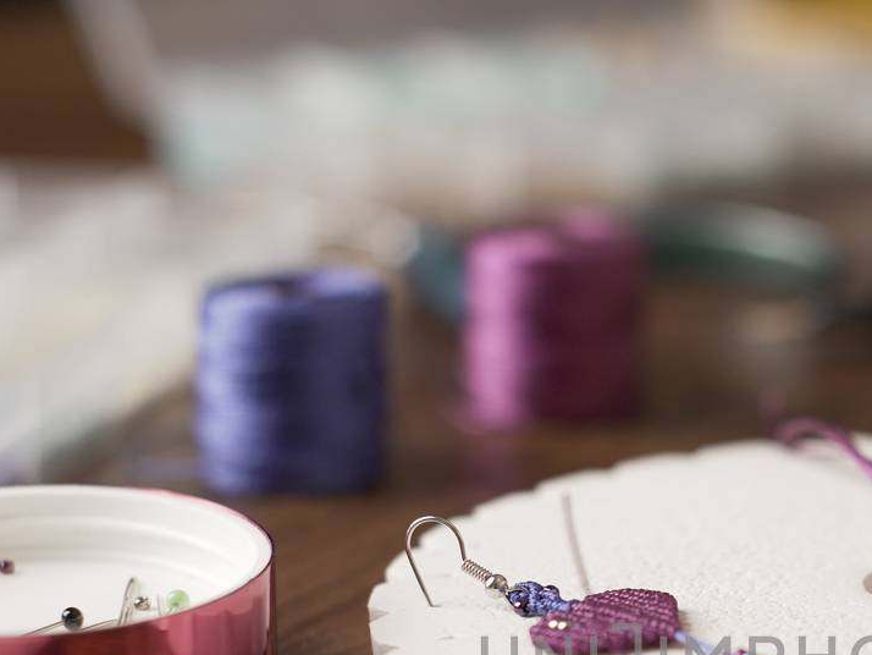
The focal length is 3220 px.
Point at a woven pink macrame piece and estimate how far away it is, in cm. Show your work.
Location: (611, 622)
Edge pixels: (533, 636), (679, 612)
Size in the image = sqrt((679 - 533)^2 + (636 - 612)^2) = 148 px
Real size ≈ 2.0 cm
Distance from the camera = focal length * real size / size in the image = 3220 * 2.0 / 148 = 43.5 cm
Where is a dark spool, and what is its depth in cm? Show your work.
Location: (293, 384)
Edge pixels: (271, 491), (316, 268)
Size in the image = sqrt((316 - 271)^2 + (491 - 268)^2) = 227 px
Real size ≈ 3.8 cm
Distance from the camera = focal length * real size / size in the image = 3220 * 3.8 / 227 = 53.9 cm
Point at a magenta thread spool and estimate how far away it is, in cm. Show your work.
Location: (555, 323)
Edge pixels: (528, 423), (581, 212)
Size in the image = sqrt((581 - 528)^2 + (423 - 212)^2) = 218 px
Real size ≈ 4.0 cm
Distance from the camera = focal length * real size / size in the image = 3220 * 4.0 / 218 = 59.1 cm
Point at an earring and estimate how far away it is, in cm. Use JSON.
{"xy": [588, 615], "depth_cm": 42.8}
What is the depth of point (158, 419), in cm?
57.8
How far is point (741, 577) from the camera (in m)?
0.450
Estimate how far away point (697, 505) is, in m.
0.477
